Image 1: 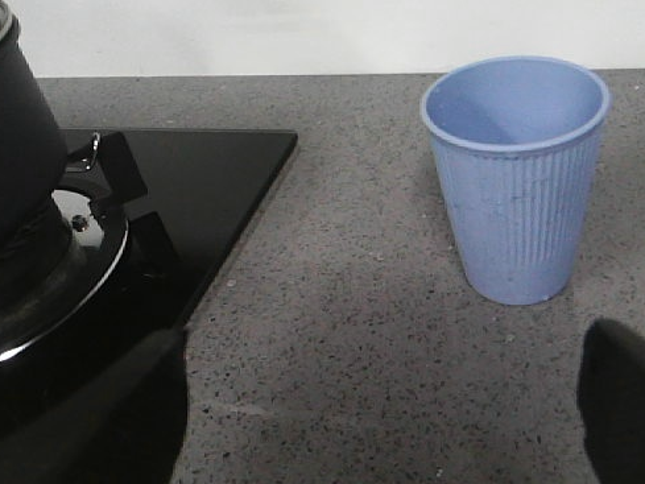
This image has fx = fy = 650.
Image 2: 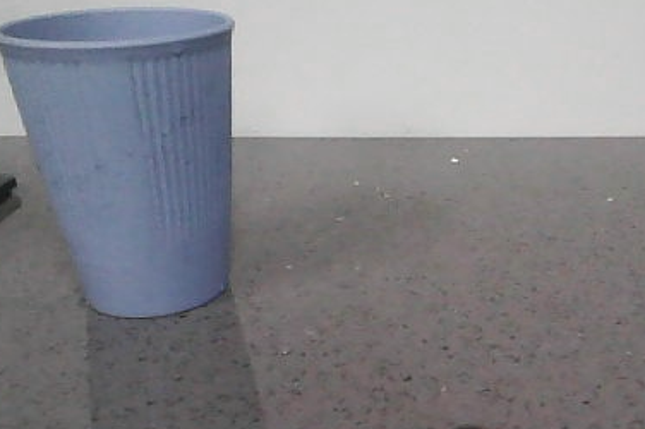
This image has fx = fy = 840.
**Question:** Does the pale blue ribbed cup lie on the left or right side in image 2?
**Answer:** Left.

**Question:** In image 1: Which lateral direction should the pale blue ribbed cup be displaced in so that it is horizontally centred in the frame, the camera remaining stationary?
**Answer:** Left.

